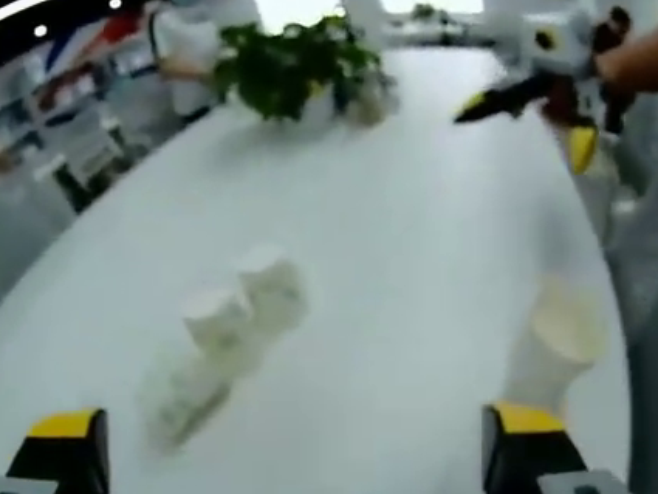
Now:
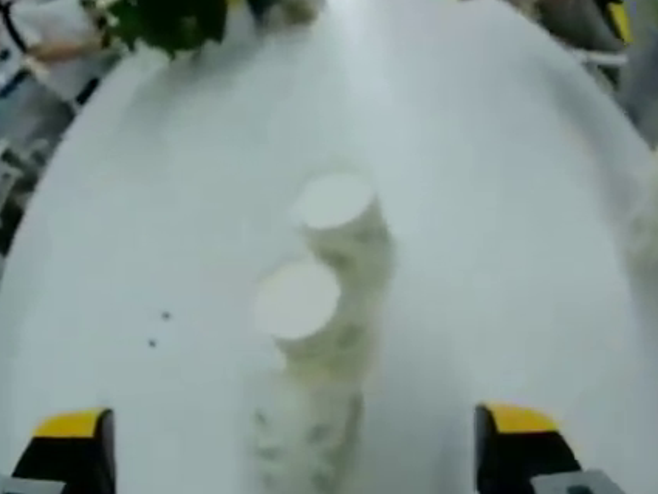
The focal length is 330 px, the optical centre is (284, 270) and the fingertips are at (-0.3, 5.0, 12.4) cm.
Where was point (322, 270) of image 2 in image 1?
[243, 299]
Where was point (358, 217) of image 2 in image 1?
[267, 272]
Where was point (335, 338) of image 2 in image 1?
[217, 337]
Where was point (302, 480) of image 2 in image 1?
[156, 406]
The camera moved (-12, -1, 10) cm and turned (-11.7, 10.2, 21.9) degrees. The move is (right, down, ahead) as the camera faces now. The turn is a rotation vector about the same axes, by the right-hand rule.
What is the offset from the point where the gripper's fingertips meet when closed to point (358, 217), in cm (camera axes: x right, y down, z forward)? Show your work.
In image 1: (267, 272)
Lens distortion: small
Corrected for the turn = (267, 272) rotated by (11.7, -10.2, -21.9) degrees = (196, 222)
Shift in x = 196 - 358 = -162 px
Pixels from centre = 196 - 284 = -88 px
Depth = (focal length · move right - pixels from centre · move ahead) / shift = (330 · (-12) - (-88) · 10) / (-162) = (-3960 - (-880)) / (-162) = -3080 / (-162) = 19.0 cm
Right of the camera = (x - centre x) · depth / focal length = (358 - 284) · 19.0 / 330 = 4.3 cm
Down from the camera = (y - centre y) · depth / focal length = (217 - 270) · 19.0 / 330 = -3.1 cm
Offset = (right, down, depth) - fingertips = (4.3, -3.1, 19.0) - (-0.3, 5.0, 12.4) = (4.6, -8.1, 6.6) cm
Would closing now pinch that exact spot? no
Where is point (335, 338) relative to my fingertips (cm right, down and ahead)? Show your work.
In image 1: (217, 337)
Lens distortion: small
Corrected for the turn = (217, 337) rotated by (11.7, -10.2, -21.9) degrees = (175, 303)
Shift in x = 175 - 335 = -160 px
Pixels from centre = 175 - 284 = -109 px
Depth = (focal length · move right - pixels from centre · move ahead) / shift = (330 · (-12) - (-109) · 10) / (-160) = (-3960 - (-1090)) / (-160) = -2870 / (-160) = 17.9 cm
Right of the camera = (x - centre x) · depth / focal length = (335 - 284) · 17.9 / 330 = 2.8 cm
Down from the camera = (y - centre y) · depth / focal length = (338 - 270) · 17.9 / 330 = 3.7 cm
Offset = (right, down, depth) - fingertips = (2.8, 3.7, 17.9) - (-0.3, 5.0, 12.4) = (3.1, -1.3, 5.5) cm
Would closing now pinch that exact spot? no
